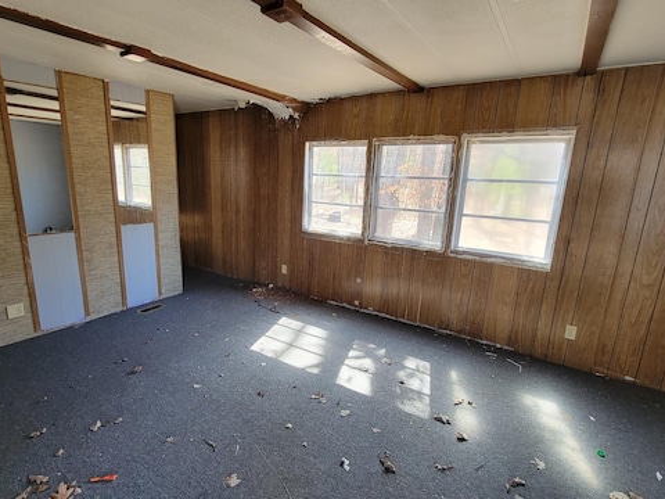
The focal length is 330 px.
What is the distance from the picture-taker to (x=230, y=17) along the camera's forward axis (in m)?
1.74

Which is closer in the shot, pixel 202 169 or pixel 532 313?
pixel 532 313

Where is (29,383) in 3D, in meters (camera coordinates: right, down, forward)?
(-2.22, 0.98, 2.17)

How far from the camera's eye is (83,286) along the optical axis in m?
3.11

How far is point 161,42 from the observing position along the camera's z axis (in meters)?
2.07

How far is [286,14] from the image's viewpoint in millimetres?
1583

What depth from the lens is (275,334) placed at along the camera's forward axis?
3189mm

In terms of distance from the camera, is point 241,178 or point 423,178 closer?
point 423,178

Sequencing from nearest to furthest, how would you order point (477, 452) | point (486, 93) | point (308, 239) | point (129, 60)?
1. point (477, 452)
2. point (129, 60)
3. point (486, 93)
4. point (308, 239)

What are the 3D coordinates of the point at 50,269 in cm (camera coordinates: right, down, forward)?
(-268, 19, 284)

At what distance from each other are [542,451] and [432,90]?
292 centimetres

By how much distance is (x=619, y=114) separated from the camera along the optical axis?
266 centimetres

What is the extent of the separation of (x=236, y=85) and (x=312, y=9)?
1673 millimetres

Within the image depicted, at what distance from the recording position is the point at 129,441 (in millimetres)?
1797

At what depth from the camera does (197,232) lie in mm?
5102

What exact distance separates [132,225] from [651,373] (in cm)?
490

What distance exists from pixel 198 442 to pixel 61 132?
9.71 feet

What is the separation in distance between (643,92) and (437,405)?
8.69 ft

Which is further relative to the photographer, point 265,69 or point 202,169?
point 202,169

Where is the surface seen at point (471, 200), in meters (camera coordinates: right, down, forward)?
(1.28, -0.46, 3.25)

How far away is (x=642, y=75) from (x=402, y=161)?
176 cm

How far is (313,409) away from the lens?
2.21m

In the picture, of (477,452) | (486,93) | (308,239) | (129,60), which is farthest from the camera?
(308,239)
